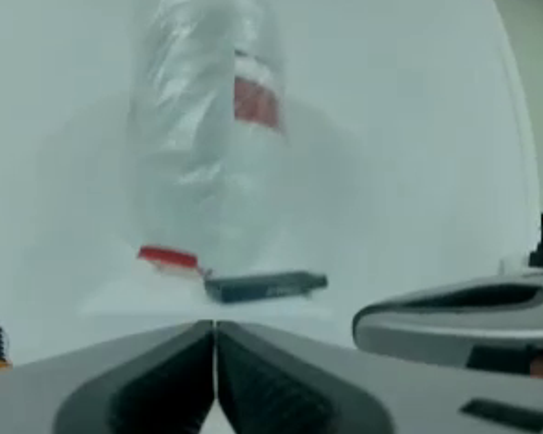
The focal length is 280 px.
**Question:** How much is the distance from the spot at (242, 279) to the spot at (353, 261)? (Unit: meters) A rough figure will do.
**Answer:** 0.39 m

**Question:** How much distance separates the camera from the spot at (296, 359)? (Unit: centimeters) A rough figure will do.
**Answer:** 8 cm

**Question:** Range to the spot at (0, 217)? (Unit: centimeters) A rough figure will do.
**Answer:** 50 cm

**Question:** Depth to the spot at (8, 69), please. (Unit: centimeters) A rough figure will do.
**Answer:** 50 cm

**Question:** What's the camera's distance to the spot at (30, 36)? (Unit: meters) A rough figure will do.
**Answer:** 0.51 m

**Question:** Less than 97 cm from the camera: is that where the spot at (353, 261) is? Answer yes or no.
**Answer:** yes

